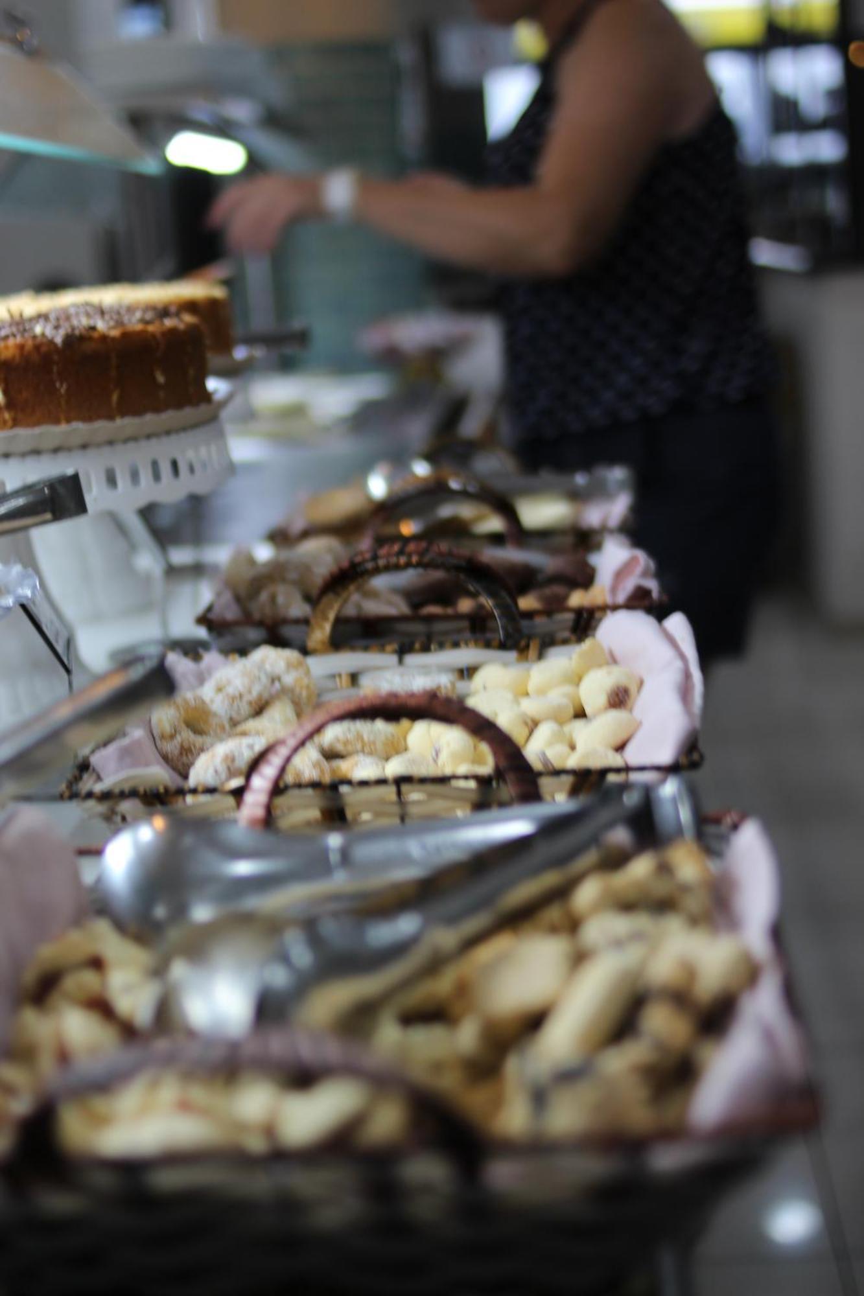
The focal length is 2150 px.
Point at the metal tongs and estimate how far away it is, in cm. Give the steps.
Position in the image: (400, 910)
Edges: (163, 1007), (688, 793)
Apparent size = sqrt((688 - 163)**2 + (1007 - 793)**2) = 567 px
Actual size ~ 27.3 cm
Distance = focal length * actual size / apparent size = 2150 * 27.3 / 567 = 103.5 cm
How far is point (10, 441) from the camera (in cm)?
159.1
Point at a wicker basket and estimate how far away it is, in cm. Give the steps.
Position in the image: (383, 792)
Edges: (61, 792), (699, 755)
Apparent size = sqrt((699 - 61)**2 + (792 - 755)**2) = 639 px
Actual size ~ 36.7 cm
Distance = focal length * actual size / apparent size = 2150 * 36.7 / 639 = 123.5 cm
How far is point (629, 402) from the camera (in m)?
2.595
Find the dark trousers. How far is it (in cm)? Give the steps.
Position in the image: (693, 507)
Edges: (646, 421), (742, 647)
Apparent size = sqrt((742 - 646)**2 + (647 - 421)**2) = 246 px
Actual size ~ 30.0 cm
Distance = focal length * actual size / apparent size = 2150 * 30.0 / 246 = 262.2 cm
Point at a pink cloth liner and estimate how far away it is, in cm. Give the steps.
Position in the image: (763, 1006)
Edges: (745, 1120), (758, 821)
Apparent size = sqrt((758 - 745)**2 + (1120 - 821)**2) = 299 px
Actual size ~ 13.4 cm
Distance = focal length * actual size / apparent size = 2150 * 13.4 / 299 = 96.4 cm
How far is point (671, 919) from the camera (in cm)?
104.9
